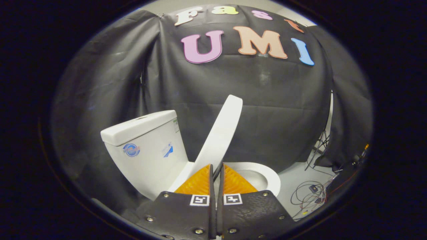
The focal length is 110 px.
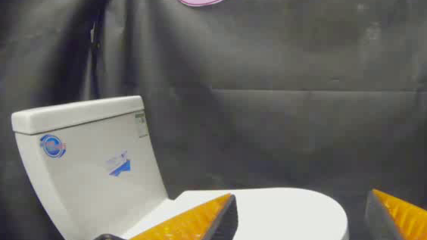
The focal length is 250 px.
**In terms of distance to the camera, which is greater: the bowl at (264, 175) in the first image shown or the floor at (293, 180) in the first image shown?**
The floor.

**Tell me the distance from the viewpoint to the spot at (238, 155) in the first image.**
773 millimeters.

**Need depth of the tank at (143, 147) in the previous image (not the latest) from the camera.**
264 millimeters.

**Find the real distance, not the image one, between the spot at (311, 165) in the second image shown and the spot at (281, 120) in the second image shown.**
191 millimeters.

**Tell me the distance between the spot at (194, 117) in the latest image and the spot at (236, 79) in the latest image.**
217 millimeters.

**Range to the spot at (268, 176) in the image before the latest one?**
381 millimeters.

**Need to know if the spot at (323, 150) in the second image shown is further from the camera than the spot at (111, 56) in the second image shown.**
No.

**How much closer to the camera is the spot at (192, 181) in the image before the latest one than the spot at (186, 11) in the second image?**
729 millimeters.

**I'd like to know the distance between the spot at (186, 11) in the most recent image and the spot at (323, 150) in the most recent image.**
721 millimeters.

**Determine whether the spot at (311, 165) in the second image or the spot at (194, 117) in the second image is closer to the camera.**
The spot at (311, 165) in the second image.

